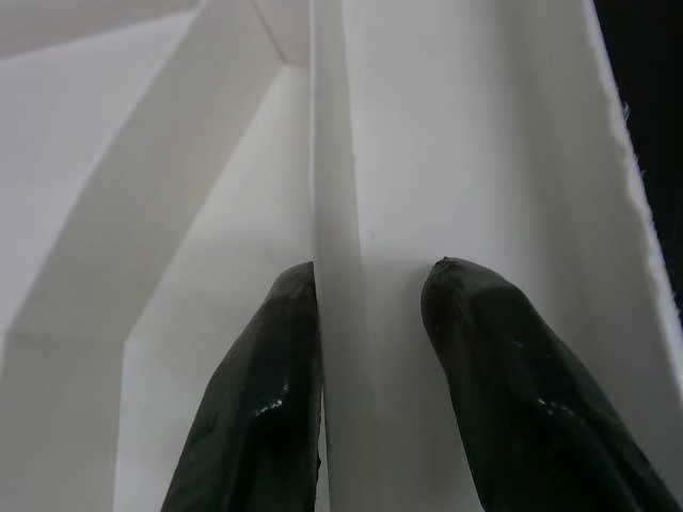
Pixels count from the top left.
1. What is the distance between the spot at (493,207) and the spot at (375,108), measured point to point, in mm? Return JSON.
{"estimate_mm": 48}
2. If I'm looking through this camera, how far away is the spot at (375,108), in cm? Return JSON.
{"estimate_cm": 13.1}
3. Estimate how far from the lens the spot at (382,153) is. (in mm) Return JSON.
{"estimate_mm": 125}
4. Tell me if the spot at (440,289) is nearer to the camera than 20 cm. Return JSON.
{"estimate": true}
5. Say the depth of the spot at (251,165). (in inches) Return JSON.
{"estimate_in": 5.6}
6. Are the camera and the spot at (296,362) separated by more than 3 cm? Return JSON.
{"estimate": true}
